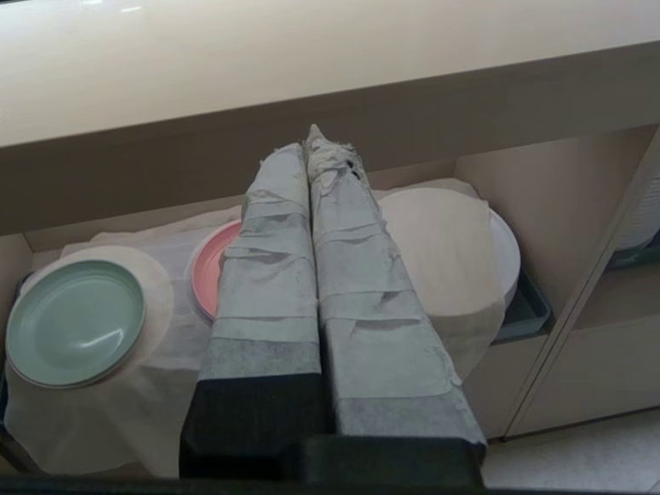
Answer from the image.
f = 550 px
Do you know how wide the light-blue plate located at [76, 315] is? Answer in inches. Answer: 7 inches
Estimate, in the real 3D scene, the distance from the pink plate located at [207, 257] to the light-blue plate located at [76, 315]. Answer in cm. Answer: 20 centimetres
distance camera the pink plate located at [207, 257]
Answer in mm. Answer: 820 millimetres
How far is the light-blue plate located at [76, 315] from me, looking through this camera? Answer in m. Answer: 0.77 metres
